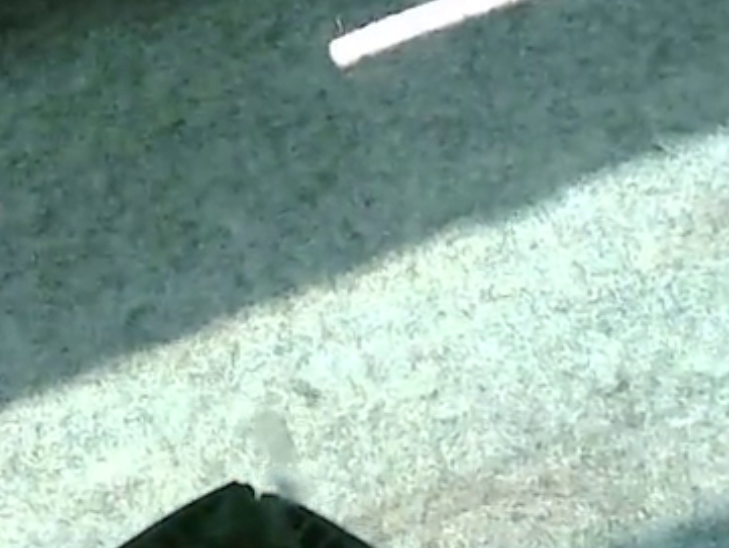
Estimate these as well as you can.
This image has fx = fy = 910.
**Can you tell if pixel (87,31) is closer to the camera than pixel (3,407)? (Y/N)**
N.

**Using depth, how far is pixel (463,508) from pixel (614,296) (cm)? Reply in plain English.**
6.7 cm

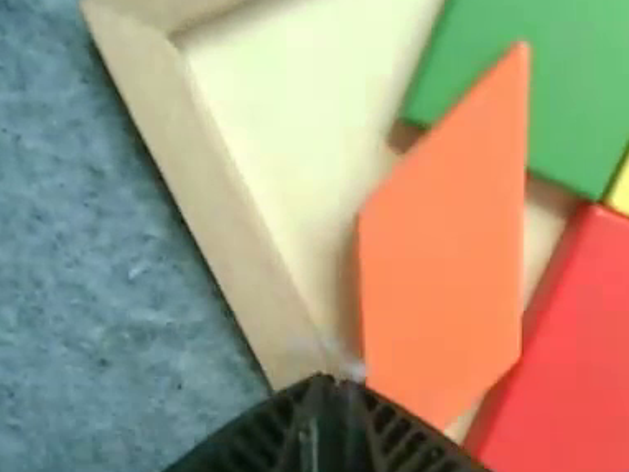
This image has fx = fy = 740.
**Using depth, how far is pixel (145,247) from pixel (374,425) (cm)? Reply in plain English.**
5.0 cm

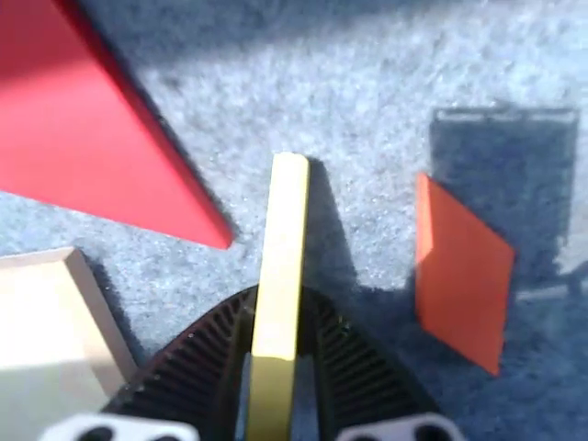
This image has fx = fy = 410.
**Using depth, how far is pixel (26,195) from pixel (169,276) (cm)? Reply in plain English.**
4.5 cm

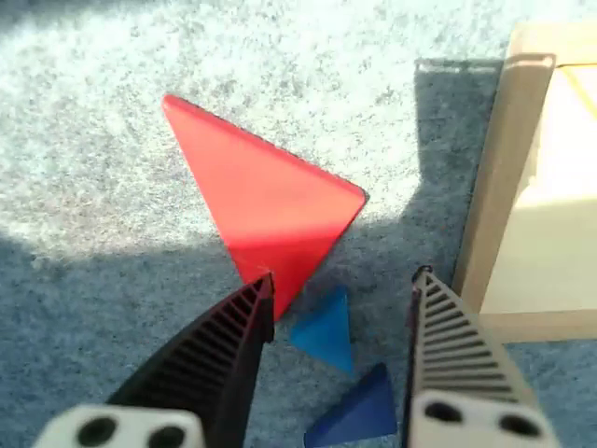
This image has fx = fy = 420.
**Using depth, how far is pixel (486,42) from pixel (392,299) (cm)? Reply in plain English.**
9.9 cm

